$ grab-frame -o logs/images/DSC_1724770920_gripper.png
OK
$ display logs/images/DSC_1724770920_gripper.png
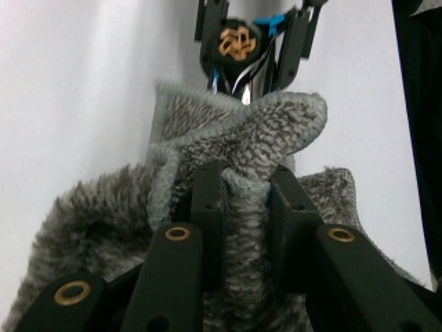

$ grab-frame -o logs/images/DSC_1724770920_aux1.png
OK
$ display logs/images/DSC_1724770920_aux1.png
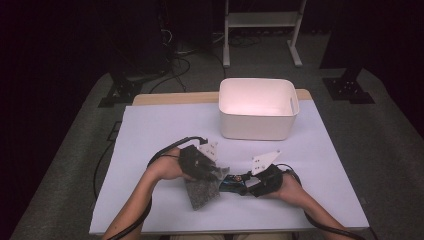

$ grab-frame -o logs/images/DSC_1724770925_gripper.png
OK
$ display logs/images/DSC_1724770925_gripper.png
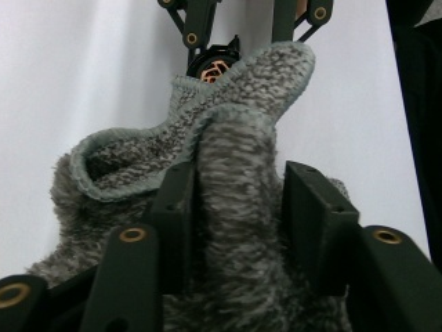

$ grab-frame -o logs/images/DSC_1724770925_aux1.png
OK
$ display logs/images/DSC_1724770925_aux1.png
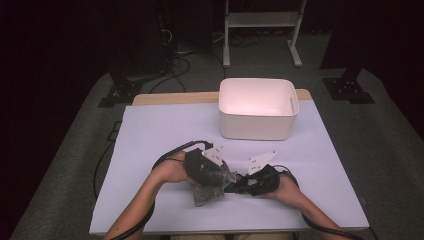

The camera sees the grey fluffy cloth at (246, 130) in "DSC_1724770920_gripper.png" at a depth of 10 cm.
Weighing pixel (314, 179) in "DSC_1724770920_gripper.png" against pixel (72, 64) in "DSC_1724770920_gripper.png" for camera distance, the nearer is pixel (314, 179) in "DSC_1724770920_gripper.png".
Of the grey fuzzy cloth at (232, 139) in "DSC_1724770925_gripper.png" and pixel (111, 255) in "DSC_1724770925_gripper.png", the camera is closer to pixel (111, 255) in "DSC_1724770925_gripper.png".
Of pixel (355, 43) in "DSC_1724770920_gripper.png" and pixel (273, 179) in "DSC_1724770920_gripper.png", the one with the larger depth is pixel (355, 43) in "DSC_1724770920_gripper.png".
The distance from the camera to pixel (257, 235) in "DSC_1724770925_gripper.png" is 9 cm.
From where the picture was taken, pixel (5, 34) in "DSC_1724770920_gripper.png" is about 20 cm away.
